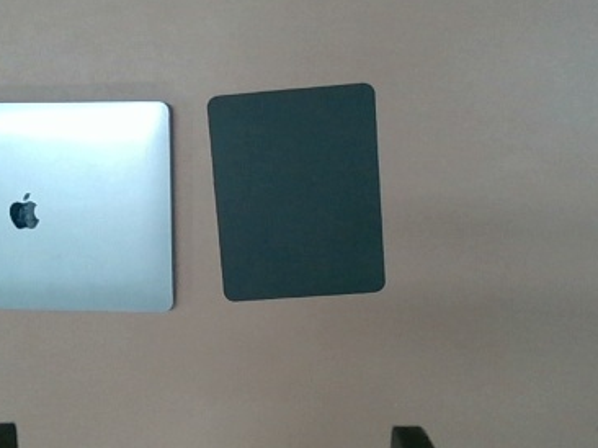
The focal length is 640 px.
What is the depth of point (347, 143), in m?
0.62
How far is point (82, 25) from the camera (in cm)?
62.3
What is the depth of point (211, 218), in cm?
64.2
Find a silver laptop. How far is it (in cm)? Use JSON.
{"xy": [18, 205], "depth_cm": 64.3}
